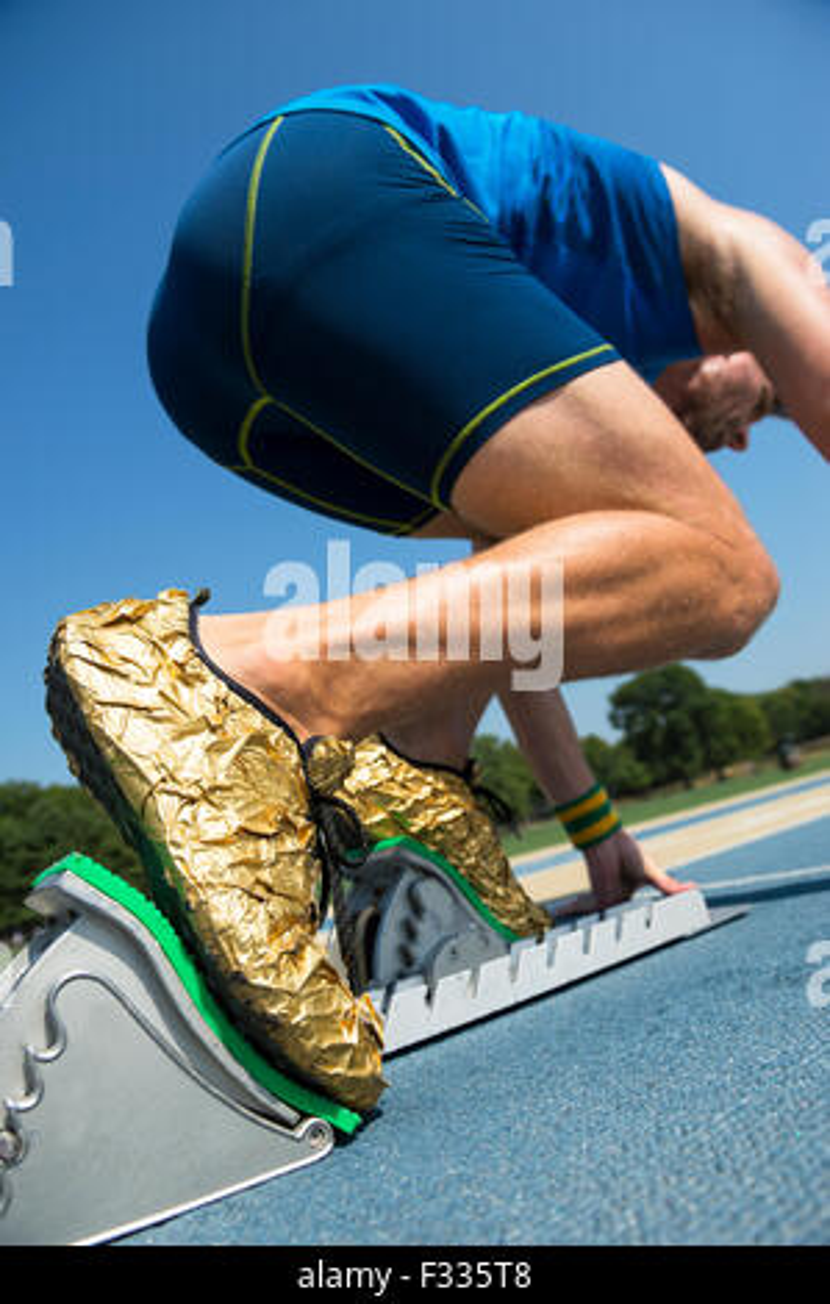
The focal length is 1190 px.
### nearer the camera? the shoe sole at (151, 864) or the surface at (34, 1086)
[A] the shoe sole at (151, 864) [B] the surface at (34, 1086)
[B]

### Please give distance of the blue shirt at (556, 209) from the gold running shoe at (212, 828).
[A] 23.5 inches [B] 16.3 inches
[A]

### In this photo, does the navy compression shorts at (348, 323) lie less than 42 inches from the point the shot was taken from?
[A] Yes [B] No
[A]

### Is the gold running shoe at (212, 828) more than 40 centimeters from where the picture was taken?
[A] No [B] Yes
[B]

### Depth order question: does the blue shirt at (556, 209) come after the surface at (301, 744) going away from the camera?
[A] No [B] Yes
[B]

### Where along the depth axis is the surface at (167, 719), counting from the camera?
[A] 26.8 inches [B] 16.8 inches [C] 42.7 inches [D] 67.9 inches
[A]

